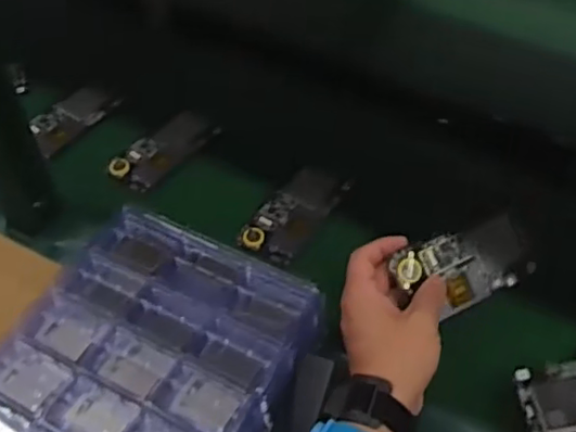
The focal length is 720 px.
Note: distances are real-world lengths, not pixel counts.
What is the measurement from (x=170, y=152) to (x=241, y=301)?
0.250 meters

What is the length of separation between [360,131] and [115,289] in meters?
0.442

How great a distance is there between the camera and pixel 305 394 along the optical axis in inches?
21.39

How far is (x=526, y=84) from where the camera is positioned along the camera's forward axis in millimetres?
932

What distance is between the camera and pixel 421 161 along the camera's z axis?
3.044 ft

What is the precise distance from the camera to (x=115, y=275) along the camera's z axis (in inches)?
23.96

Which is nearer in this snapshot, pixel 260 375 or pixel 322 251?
pixel 260 375

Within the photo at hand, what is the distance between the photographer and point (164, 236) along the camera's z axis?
631 millimetres

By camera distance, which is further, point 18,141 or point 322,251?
point 322,251

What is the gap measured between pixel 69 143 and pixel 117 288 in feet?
0.859

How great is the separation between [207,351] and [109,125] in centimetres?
36.6

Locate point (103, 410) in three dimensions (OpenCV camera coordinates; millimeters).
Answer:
(-138, 145, 536)

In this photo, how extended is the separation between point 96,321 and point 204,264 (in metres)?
0.101

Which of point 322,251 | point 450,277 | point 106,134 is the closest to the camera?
point 450,277

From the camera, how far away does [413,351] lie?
520 millimetres

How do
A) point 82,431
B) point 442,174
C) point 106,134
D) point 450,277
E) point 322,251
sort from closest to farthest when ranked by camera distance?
point 82,431 → point 450,277 → point 322,251 → point 106,134 → point 442,174

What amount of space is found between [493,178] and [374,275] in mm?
404

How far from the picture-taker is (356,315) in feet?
1.794

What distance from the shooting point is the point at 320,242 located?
2.307ft

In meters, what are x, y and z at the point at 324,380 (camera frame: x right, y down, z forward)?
(0.028, 0.125, 0.545)

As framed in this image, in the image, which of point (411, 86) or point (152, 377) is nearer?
point (152, 377)

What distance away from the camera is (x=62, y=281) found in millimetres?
606

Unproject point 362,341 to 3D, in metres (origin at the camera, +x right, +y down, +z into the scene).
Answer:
(0.056, 0.094, 0.540)
